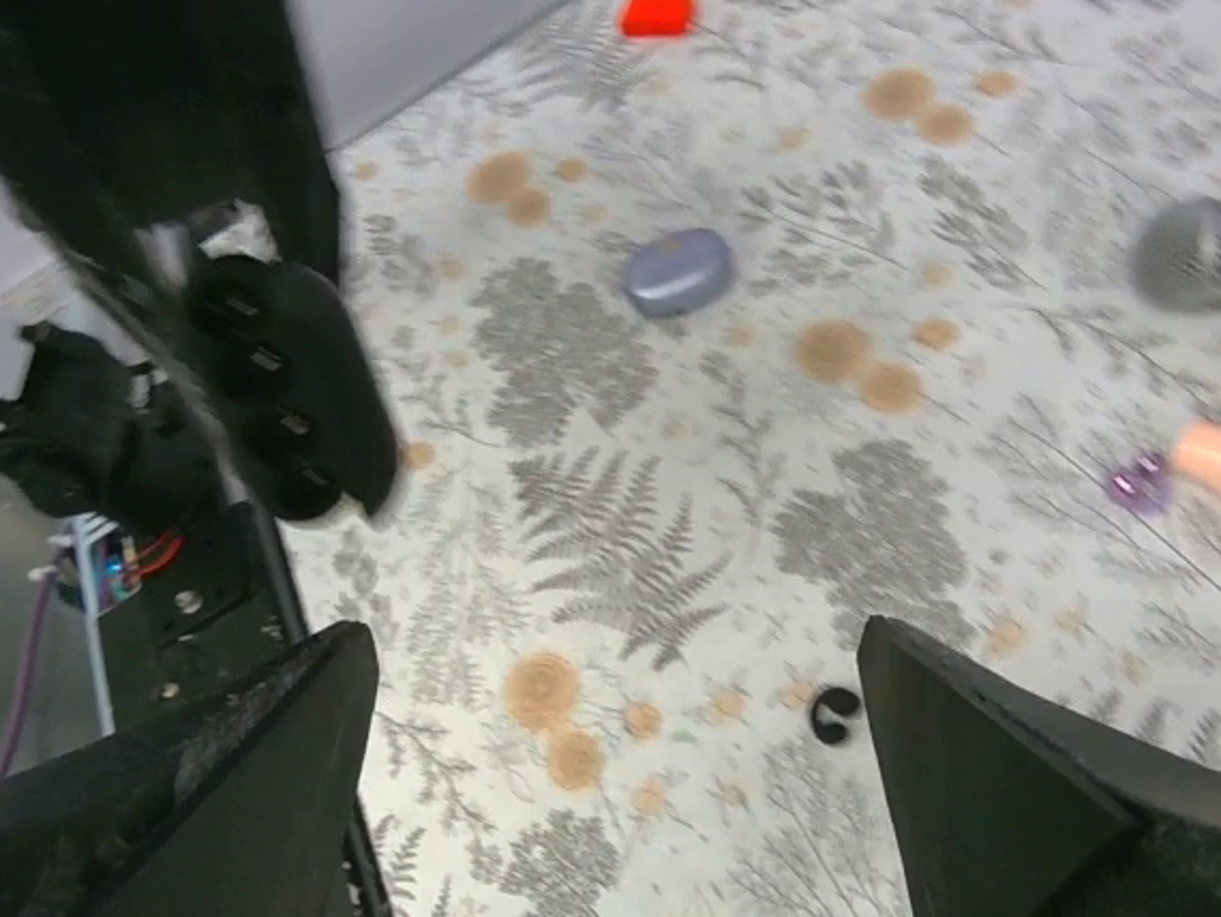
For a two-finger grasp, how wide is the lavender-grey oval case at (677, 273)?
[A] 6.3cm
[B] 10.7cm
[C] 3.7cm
A

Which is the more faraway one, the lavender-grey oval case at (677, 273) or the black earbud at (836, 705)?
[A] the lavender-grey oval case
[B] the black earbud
A

